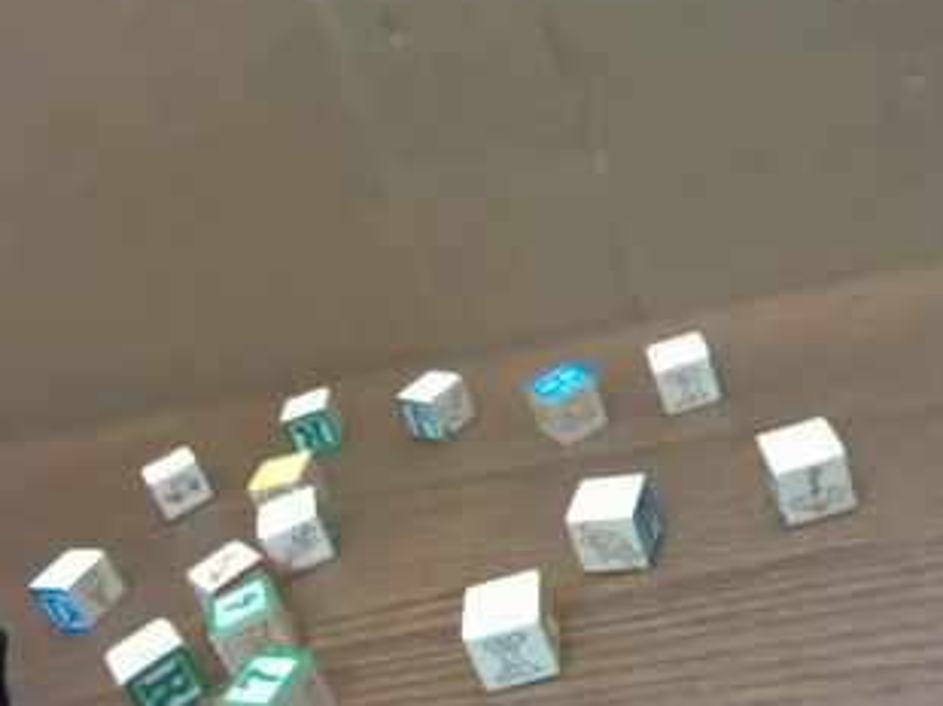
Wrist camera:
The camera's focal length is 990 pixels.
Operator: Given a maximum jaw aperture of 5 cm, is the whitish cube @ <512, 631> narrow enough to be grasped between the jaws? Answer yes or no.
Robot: Yes.
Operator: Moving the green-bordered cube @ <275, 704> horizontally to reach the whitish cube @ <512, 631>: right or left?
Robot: Right.
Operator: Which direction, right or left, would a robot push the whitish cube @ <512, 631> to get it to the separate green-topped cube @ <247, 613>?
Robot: Left.
